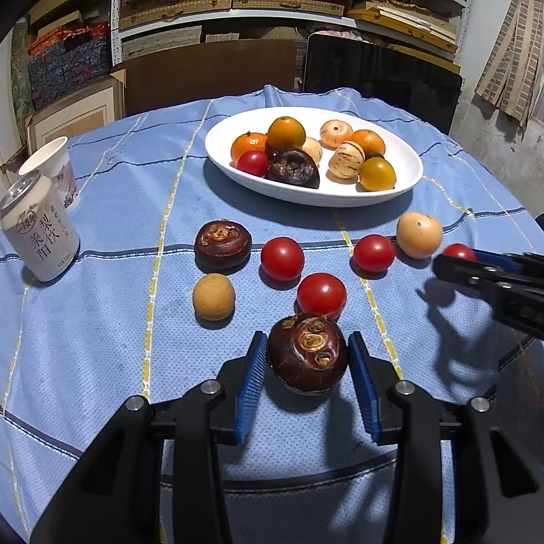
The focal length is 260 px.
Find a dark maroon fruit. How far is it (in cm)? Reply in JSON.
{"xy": [306, 348], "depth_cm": 11.0}
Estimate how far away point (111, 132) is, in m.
0.356
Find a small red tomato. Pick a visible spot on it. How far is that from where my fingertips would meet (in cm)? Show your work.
Where the fingertips would meet: at (305, 342), depth ≈ 13.1 cm
Small red tomato: at (283, 259), depth ≈ 16.7 cm
Forward = object depth - fingertip depth = 16.7 - 13.1 = 3.6 cm
Right of the fingertips ≈ -1.4 cm
Down from the fingertips ≈ -4.5 cm
Total distance = √(forward² + right² + down²) = √(3.6² + (-1.4)² + (-4.5)²) = 5.9 cm
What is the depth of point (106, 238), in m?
0.188
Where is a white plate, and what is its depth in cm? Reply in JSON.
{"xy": [332, 195], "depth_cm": 19.6}
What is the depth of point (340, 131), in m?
0.299
